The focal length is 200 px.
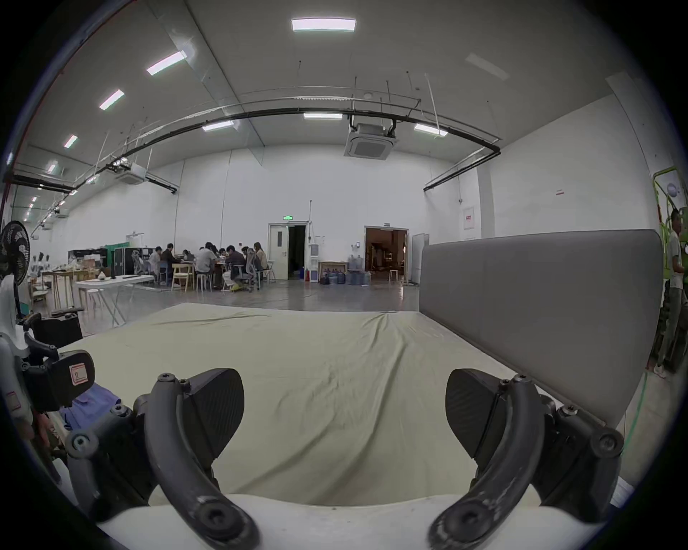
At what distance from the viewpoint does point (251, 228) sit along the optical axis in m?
6.892

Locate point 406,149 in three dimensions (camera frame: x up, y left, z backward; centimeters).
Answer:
(492.4, -246.5, -675.4)

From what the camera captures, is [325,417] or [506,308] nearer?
[325,417]

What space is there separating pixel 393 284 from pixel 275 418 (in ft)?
22.965

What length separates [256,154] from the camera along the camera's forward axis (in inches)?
236.15

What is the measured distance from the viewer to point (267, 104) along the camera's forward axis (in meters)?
4.062

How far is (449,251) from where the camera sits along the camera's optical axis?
1.070 m

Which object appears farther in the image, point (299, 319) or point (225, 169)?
point (225, 169)

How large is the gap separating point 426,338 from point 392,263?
7.510 meters

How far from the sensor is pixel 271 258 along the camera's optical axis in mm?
7150

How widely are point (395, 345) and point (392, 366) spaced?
20.3 centimetres

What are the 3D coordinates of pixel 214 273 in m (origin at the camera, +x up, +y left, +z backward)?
(0.057, 3.307, -4.540)

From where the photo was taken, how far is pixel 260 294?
4.620 m

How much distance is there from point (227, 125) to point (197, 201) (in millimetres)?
3412

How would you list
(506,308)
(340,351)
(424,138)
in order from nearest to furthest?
(506,308)
(340,351)
(424,138)

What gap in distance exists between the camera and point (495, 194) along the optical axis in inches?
231.60

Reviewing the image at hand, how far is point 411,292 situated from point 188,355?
5.606 metres

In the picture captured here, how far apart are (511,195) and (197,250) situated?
38.663ft

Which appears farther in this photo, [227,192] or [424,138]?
[227,192]

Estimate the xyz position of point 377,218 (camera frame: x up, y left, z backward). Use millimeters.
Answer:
(2092, -1254, -7263)

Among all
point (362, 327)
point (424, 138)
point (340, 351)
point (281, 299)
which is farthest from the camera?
point (424, 138)

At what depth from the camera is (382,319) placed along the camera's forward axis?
1.297 meters

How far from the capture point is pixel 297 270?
25.258 ft
